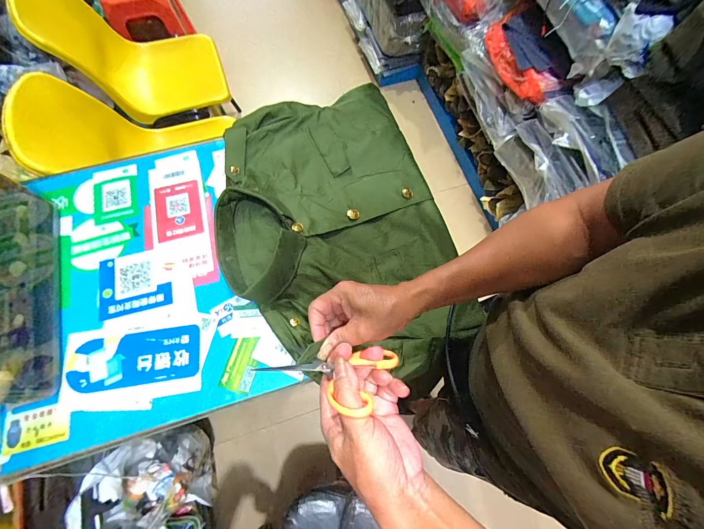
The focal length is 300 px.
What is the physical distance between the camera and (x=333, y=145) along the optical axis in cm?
59.8

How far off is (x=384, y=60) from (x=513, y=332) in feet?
5.979

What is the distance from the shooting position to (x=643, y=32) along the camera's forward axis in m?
0.699

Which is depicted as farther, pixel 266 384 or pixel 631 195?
pixel 266 384

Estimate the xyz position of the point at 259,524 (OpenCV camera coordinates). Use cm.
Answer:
(-33.8, 94.5, 108.6)

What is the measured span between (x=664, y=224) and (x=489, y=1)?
1.256m

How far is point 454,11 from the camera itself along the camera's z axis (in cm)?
126.9

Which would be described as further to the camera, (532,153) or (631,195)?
(532,153)

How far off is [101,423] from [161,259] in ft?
0.861

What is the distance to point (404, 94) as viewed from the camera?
5.829ft

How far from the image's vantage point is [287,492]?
1.148 meters

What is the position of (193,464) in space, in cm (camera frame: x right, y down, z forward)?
(-48.9, 61.7, 92.1)

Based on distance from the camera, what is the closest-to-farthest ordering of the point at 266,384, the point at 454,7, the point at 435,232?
the point at 266,384, the point at 435,232, the point at 454,7

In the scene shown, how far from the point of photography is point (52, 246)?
0.525 meters

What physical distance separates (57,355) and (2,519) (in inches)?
19.61

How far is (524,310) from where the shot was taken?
33.3 cm

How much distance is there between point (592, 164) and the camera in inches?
33.29

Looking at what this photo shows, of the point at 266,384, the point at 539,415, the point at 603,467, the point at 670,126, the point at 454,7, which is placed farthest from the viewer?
the point at 454,7

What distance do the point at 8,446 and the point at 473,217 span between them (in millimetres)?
1578

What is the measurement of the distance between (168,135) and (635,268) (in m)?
1.314

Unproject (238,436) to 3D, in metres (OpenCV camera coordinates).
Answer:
(-0.444, 0.674, 1.172)

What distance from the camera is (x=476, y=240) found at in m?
1.425

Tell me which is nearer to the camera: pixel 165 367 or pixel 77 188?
pixel 165 367
